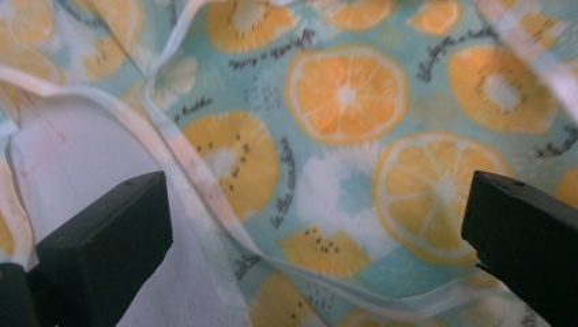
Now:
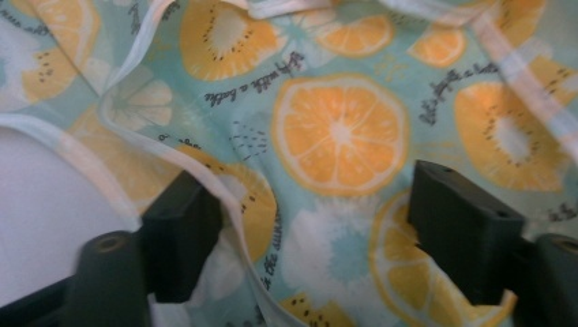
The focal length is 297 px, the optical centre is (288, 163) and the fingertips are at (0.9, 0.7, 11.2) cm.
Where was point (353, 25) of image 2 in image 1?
[357, 3]
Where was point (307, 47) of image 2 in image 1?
[317, 24]
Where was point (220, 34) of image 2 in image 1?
[241, 17]
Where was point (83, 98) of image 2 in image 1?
[131, 75]
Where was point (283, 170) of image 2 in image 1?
[295, 124]
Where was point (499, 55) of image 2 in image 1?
[494, 16]
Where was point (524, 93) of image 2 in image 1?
[514, 45]
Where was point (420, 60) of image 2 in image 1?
[418, 29]
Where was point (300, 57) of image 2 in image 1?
[311, 34]
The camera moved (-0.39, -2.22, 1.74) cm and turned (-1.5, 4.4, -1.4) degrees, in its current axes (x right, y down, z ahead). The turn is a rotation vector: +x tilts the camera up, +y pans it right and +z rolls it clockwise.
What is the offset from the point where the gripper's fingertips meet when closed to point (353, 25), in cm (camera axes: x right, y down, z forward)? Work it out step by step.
In image 1: (357, 3)
Lens distortion: small
Corrected for the turn = (357, 3) rotated by (1.5, -4.4, 1.4) degrees = (338, -3)
Shift in y = -3 - 25 = -28 px
Pixels from centre = -3 - 163 = -166 px
Depth = (focal length · move down - pixels from centre · move ahead) / shift = (297 · (-2.22) - (-166) · 1.74) / (-28) = (-659.34 - (-288.84)) / (-28) = -370.5 / (-28) = 13.2 cm
Right of the camera = (x - centre x) · depth / focal length = (353 - 288) · 13.2 / 297 = 2.9 cm
Down from the camera = (y - centre y) · depth / focal length = (25 - 163) · 13.2 / 297 = -6.1 cm
Offset = (right, down, depth) - fingertips = (2.9, -6.1, 13.2) - (0.9, 0.7, 11.2) = (2.0, -6.8, 2.0) cm
If I closed now, would that point be between the fingertips? no
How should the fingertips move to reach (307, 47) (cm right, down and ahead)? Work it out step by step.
In image 1: (317, 24)
Lens distortion: small
Corrected for the turn = (317, 24) rotated by (1.5, -4.4, 1.4) degrees = (298, 16)
Shift in y = 16 - 47 = -31 px
Pixels from centre = 16 - 163 = -147 px
Depth = (focal length · move down - pixels from centre · move ahead) / shift = (297 · (-2.22) - (-147) · 1.74) / (-31) = (-659.34 - (-255.78)) / (-31) = -403.56 / (-31) = 13.0 cm
Right of the camera = (x - centre x) · depth / focal length = (307 - 288) · 13.0 / 297 = 0.8 cm
Down from the camera = (y - centre y) · depth / focal length = (47 - 163) · 13.0 / 297 = -5.1 cm
Offset = (right, down, depth) - fingertips = (0.8, -5.1, 13.0) - (0.9, 0.7, 11.2) = (-0.1, -5.8, 1.8) cm
If I closed now, would that point be between the fingertips? no
